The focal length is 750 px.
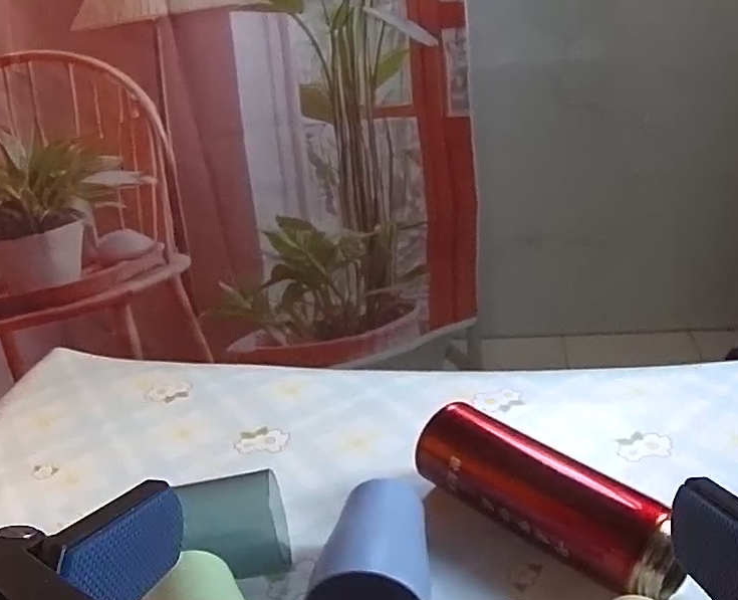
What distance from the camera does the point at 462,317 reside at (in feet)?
4.199

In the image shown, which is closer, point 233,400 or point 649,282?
point 233,400

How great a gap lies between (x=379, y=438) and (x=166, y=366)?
253 millimetres

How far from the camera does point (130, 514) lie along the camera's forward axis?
0.111 metres

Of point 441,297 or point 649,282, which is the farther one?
point 649,282

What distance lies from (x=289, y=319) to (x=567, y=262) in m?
0.652

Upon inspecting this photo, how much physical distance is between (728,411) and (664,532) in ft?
0.702

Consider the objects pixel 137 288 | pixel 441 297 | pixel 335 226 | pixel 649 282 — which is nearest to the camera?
pixel 137 288

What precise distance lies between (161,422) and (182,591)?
10.35 inches

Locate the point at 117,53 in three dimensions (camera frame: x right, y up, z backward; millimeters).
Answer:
(-327, 314, -889)

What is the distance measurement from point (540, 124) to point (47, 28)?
0.921m

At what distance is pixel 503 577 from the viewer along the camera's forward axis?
422 mm

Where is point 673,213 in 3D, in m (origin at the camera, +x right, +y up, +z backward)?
(0.613, 0.177, -1.420)

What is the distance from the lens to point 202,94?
962 mm

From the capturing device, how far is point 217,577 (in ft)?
1.260

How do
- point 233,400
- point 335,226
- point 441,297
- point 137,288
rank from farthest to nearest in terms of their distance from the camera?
point 441,297 → point 335,226 → point 137,288 → point 233,400

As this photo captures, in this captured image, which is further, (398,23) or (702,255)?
(702,255)

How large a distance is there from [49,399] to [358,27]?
0.662m

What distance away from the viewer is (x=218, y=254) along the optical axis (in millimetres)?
1064

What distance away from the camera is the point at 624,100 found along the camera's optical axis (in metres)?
1.341

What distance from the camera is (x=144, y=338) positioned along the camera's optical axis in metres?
1.053

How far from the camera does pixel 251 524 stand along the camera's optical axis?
0.418m

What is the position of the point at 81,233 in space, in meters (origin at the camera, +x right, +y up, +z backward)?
(-0.389, 0.089, -0.958)
